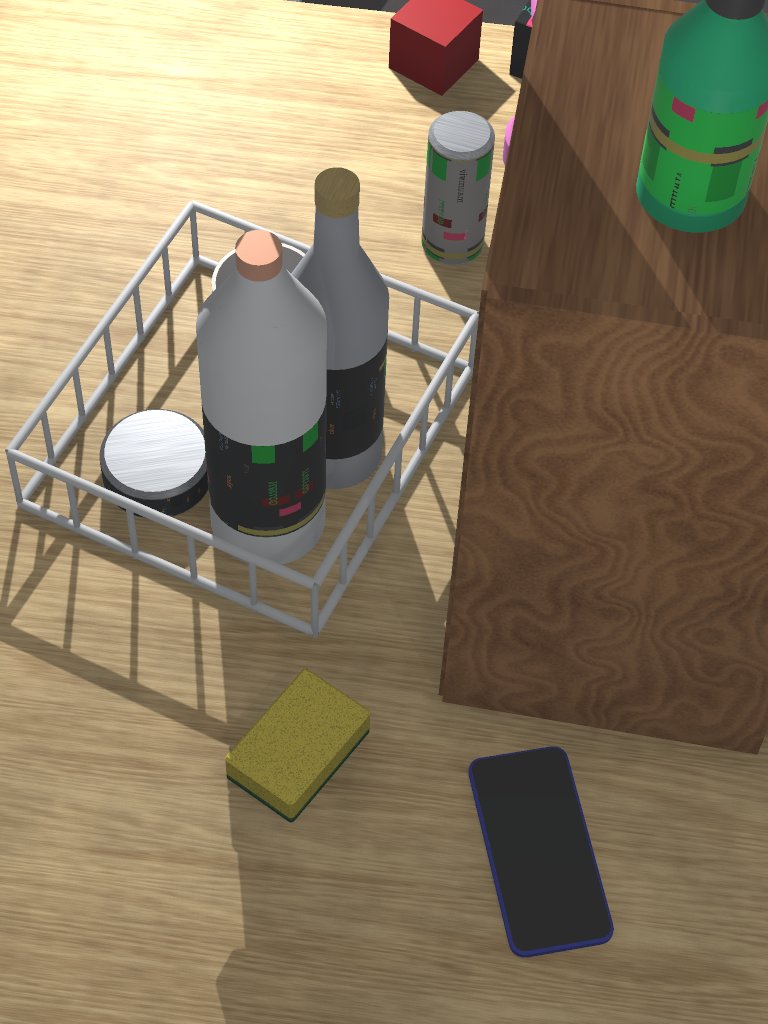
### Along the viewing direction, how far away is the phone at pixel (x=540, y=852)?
approximately 1.38 meters

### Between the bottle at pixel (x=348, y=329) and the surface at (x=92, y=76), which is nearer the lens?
the bottle at pixel (x=348, y=329)

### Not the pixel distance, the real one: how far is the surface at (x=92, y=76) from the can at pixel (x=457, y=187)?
approximately 0.40 meters

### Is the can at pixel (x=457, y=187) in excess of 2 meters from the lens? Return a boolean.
false

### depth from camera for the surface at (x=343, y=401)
approximately 1.46 meters

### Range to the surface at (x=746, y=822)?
approximately 1.41 meters

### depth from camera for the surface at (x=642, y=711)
approximately 1.41 meters

